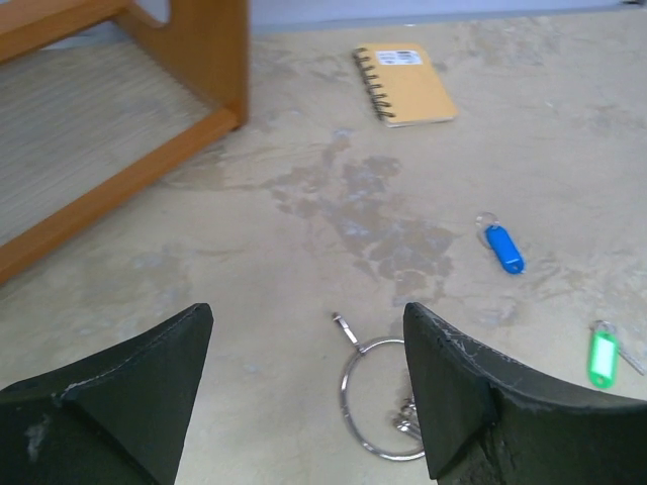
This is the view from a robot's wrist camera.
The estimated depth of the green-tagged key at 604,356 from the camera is 32.4 cm.
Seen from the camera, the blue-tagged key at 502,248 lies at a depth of 34.7 cm.
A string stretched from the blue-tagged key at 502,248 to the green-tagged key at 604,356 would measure 12.0 cm.
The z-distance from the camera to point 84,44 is 36.2 cm.
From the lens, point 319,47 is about 41.8 cm away.
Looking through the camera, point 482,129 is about 41.2 cm away.
